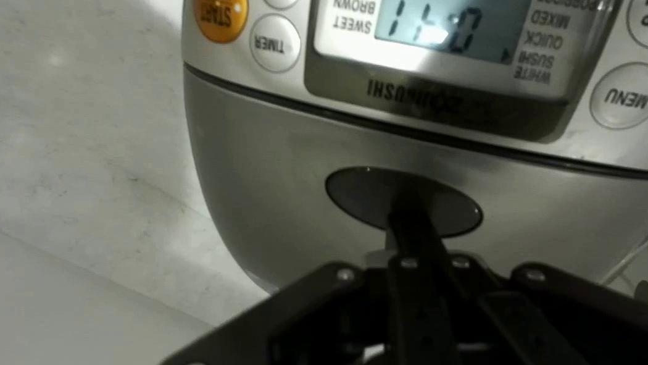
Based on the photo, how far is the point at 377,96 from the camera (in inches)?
5.99

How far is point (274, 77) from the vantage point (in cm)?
16.1

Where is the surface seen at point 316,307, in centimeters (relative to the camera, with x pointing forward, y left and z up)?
(10.5, 0.2, -2.9)

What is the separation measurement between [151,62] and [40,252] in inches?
13.01

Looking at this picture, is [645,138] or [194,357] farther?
[645,138]

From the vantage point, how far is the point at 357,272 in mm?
121

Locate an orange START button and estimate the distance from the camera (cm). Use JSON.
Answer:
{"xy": [221, 5], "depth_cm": 15.7}

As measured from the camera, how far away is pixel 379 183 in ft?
0.555

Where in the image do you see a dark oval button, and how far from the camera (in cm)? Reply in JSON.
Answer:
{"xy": [358, 194], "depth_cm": 17.6}

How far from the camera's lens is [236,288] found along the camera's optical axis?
0.766m

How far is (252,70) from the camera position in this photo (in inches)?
6.41

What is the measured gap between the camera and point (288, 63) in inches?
6.15

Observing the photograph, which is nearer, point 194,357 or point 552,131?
point 194,357

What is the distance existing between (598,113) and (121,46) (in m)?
0.438

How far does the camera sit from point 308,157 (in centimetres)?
17.4

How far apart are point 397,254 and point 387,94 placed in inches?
2.10

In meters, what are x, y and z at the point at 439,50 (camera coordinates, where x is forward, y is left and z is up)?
(0.145, -0.036, 0.042)

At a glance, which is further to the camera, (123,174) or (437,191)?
(123,174)

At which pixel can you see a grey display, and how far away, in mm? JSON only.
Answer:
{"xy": [453, 10], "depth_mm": 141}

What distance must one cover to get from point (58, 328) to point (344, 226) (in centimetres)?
56.9
